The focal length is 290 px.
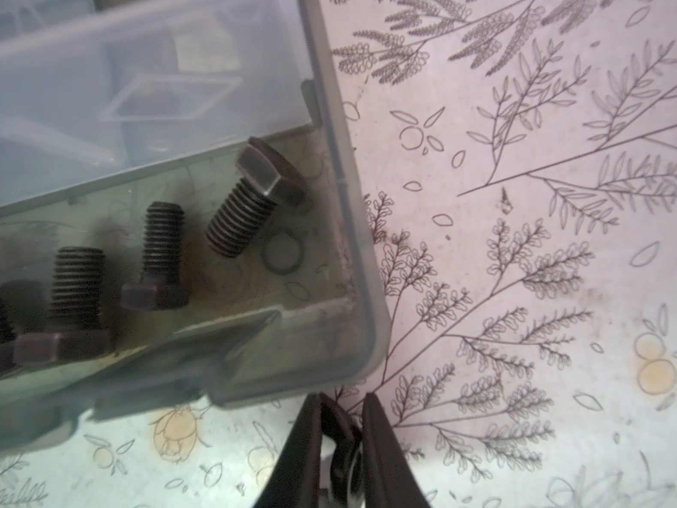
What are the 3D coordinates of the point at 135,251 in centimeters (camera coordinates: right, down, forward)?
(-7.4, -0.1, 10.7)

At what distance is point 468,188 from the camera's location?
0.101m

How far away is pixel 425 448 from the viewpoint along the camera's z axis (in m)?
0.104

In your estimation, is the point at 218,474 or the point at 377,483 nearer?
the point at 377,483

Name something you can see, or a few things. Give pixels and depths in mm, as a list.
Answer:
- pinched nut [343,469]: 91 mm

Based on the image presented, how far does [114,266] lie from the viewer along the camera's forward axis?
10.7 centimetres

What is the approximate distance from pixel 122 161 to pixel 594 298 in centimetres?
16.7

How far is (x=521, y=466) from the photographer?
0.102 m

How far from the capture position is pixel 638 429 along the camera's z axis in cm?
9.9

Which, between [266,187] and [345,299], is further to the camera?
[345,299]

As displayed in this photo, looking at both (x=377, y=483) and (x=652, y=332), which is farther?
(x=652, y=332)

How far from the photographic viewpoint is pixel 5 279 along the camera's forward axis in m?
0.110

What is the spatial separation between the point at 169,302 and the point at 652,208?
0.163 metres

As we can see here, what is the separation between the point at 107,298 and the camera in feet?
0.353

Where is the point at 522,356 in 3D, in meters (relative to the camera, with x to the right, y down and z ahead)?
(0.064, 0.034, 0.101)

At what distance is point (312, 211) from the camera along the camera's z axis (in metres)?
0.102

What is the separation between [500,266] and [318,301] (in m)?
0.065

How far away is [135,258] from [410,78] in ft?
0.383
